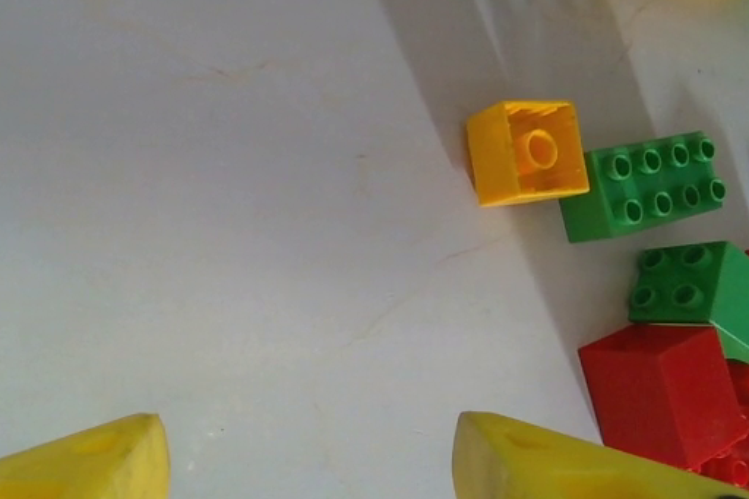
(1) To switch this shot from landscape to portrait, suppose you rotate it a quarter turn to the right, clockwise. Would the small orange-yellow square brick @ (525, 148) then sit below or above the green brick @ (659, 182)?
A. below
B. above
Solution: B
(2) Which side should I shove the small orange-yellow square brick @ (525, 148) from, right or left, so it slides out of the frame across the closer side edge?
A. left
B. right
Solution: A
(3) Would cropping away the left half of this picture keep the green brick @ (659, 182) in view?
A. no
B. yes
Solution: B
